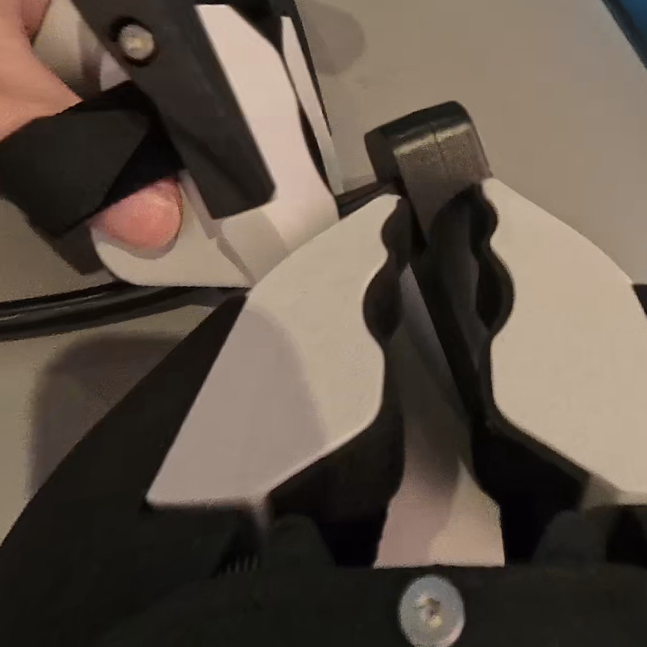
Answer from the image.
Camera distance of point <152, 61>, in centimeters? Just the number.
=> 10.1
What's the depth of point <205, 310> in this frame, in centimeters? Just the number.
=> 18.7
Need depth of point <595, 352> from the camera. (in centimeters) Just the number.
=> 7.8
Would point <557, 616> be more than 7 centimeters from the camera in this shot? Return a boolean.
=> False
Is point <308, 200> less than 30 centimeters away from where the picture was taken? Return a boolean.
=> True
